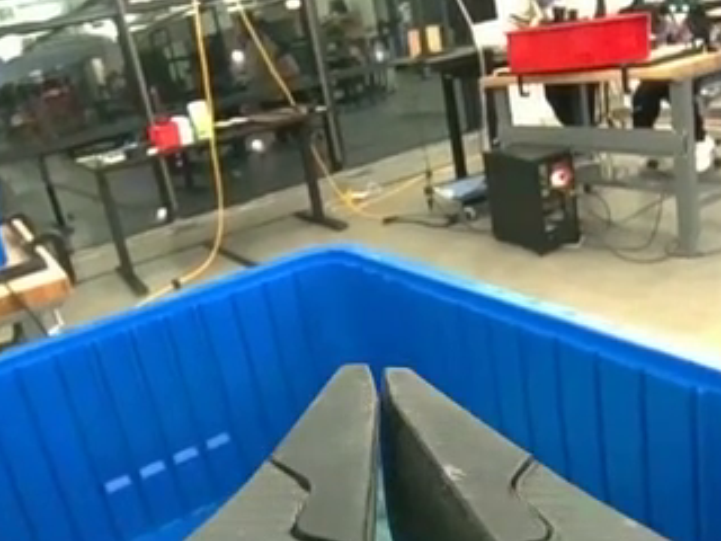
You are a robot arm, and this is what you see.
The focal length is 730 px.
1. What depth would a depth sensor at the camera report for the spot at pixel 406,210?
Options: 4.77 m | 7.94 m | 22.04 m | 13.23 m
4.77 m
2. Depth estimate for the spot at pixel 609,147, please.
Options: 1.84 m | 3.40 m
3.40 m
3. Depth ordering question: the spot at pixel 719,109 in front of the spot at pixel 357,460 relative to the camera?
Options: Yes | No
No
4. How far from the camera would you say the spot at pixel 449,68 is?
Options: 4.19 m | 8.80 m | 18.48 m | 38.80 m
4.19 m
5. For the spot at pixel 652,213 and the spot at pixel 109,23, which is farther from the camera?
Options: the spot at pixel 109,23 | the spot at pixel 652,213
the spot at pixel 109,23
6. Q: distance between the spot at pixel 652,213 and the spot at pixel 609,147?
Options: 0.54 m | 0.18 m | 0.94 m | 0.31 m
0.54 m
